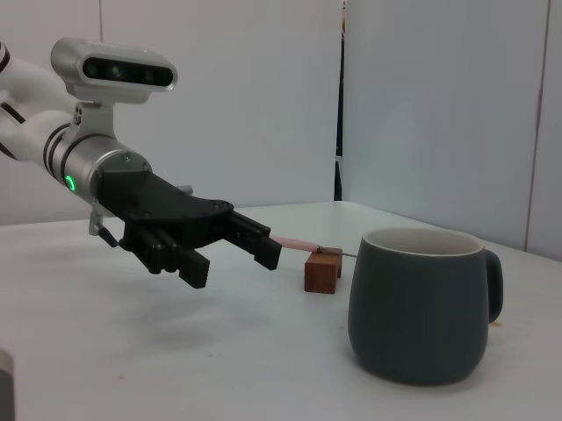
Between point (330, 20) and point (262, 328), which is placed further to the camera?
point (330, 20)

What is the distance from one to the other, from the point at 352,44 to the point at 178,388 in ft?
2.535

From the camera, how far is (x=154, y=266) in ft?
1.191

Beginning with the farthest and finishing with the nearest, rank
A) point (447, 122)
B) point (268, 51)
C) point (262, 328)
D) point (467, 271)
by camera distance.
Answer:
point (268, 51), point (447, 122), point (262, 328), point (467, 271)

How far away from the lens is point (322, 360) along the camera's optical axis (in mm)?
376

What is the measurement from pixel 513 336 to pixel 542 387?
0.264 feet

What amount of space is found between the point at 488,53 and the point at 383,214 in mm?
314

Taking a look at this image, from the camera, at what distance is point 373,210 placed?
93.9 centimetres

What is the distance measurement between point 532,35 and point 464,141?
0.165 meters

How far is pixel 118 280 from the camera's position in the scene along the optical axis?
0.537 m

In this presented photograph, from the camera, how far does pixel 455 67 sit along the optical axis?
758 mm

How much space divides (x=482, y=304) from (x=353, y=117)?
0.686m

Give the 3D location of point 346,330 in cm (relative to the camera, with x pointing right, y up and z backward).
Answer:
(4.8, -9.6, -42.9)

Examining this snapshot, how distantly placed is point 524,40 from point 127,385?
59.6 centimetres

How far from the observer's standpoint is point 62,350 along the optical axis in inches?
15.12

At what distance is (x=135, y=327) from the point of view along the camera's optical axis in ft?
1.391

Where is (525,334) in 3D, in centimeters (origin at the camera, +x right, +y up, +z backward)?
(19.2, -9.9, -43.2)

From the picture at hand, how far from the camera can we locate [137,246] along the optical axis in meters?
0.381

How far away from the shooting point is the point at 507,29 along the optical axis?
0.676 meters

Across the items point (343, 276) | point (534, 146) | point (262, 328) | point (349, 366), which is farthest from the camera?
point (534, 146)

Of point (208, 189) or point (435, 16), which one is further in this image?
point (208, 189)

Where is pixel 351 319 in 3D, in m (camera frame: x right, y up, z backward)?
(0.045, -0.075, -0.368)
